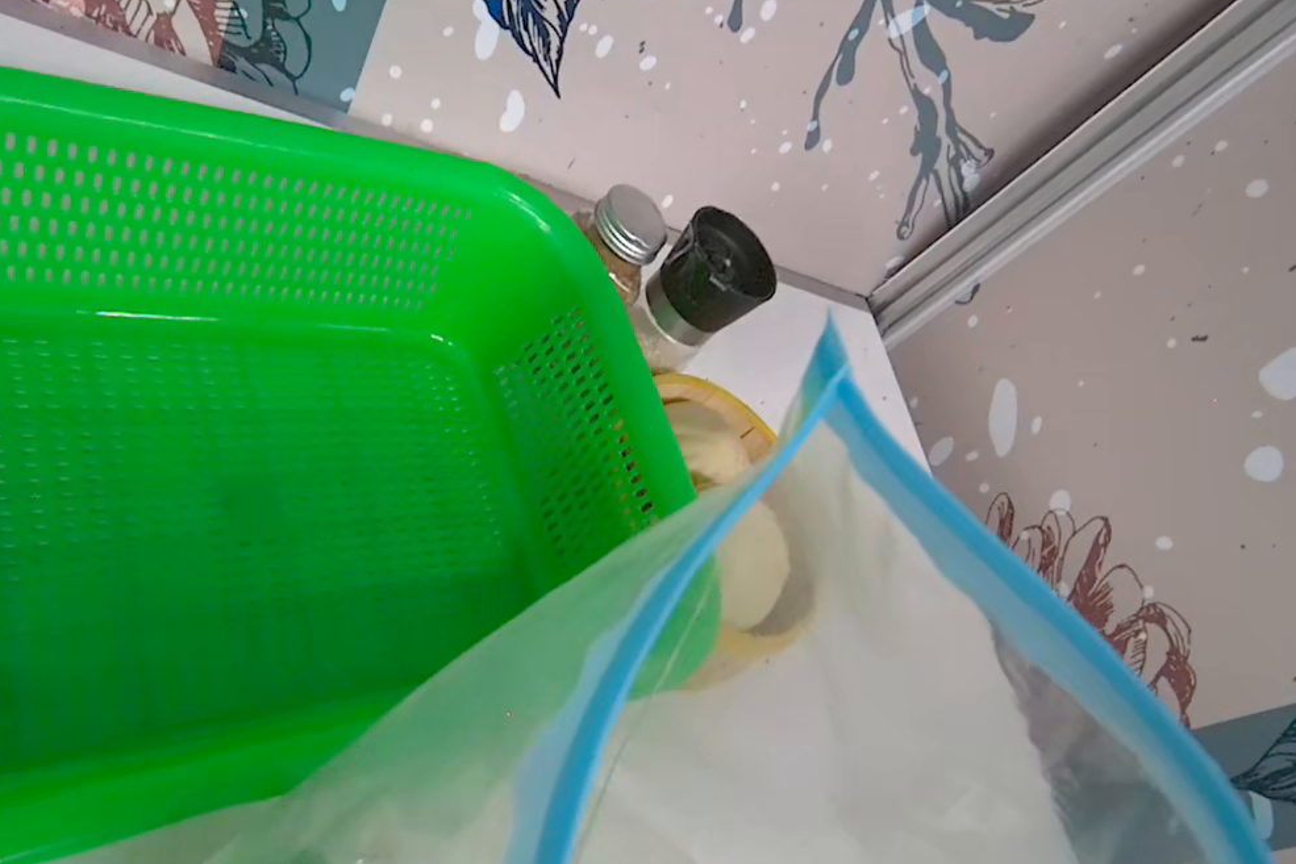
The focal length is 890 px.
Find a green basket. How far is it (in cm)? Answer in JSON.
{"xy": [150, 412], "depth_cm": 41.0}
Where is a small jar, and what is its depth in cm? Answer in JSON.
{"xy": [712, 275], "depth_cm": 48.7}
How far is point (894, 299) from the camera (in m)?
0.90
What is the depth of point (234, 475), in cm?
41.9
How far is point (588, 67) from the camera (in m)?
0.63
